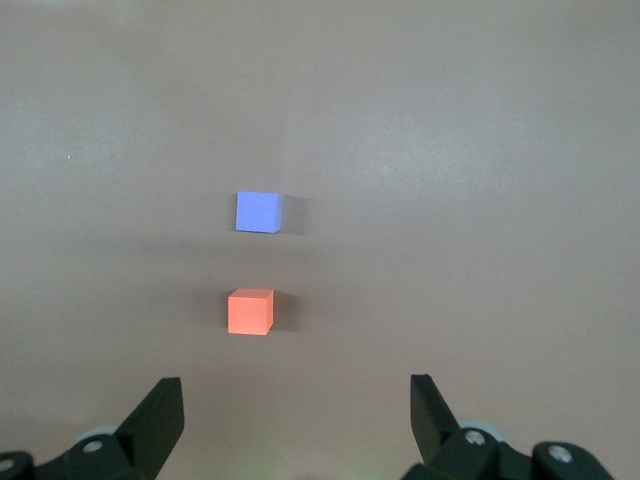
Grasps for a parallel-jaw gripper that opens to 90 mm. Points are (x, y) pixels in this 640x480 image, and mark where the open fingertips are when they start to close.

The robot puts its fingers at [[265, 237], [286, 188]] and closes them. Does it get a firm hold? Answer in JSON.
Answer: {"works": true}

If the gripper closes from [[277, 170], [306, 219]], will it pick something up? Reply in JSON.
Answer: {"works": false, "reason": "slips"}

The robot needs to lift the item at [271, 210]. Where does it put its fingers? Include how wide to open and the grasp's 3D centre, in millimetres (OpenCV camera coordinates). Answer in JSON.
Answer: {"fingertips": [[246, 186], [272, 236]], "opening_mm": 90, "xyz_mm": [-100, -48, 621]}

